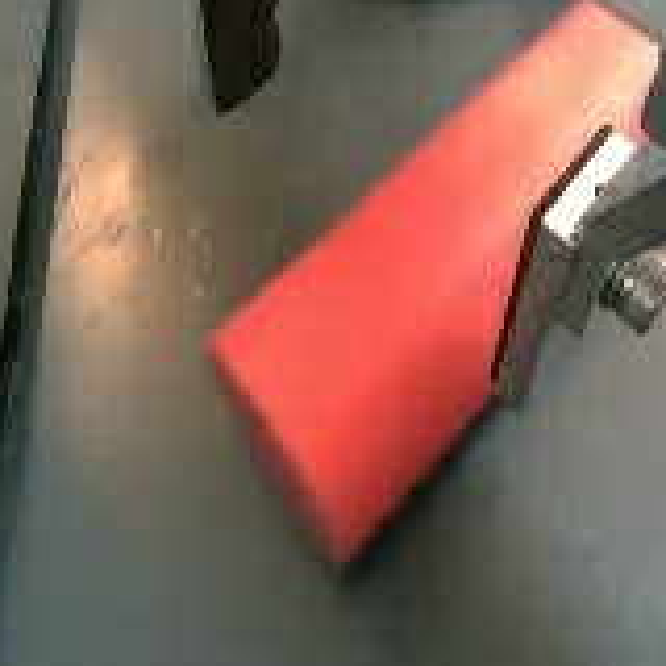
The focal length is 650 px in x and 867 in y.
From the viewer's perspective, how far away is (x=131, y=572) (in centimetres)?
16.2

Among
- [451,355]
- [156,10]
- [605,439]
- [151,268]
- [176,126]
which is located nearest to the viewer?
[451,355]

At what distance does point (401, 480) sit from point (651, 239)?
0.219ft

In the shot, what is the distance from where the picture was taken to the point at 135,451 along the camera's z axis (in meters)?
0.18

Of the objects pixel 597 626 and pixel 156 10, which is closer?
pixel 597 626

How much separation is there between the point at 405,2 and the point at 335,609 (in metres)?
0.18

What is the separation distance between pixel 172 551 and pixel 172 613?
0.039 ft

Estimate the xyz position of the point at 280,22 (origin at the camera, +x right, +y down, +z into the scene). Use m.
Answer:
(-0.020, -0.090, 0.249)

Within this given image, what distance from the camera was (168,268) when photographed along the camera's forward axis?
0.20 meters

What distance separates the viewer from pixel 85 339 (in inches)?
7.60

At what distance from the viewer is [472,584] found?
0.506 feet

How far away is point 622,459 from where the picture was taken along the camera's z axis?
0.17m

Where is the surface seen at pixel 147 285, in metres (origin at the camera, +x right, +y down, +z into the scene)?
(-0.057, -0.011, 0.200)

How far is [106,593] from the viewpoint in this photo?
160 millimetres

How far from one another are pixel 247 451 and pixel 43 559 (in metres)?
0.06

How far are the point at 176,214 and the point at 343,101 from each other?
0.07 m

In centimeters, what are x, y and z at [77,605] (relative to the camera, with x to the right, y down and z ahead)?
(-6.3, 5.0, 15.9)

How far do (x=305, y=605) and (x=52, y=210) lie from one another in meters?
0.13

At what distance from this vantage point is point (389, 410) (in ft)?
0.46

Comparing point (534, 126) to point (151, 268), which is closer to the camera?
point (534, 126)

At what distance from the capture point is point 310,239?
0.20m

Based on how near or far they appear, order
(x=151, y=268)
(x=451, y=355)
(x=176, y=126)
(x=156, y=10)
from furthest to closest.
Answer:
(x=156, y=10)
(x=176, y=126)
(x=151, y=268)
(x=451, y=355)

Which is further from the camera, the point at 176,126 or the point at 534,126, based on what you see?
the point at 176,126
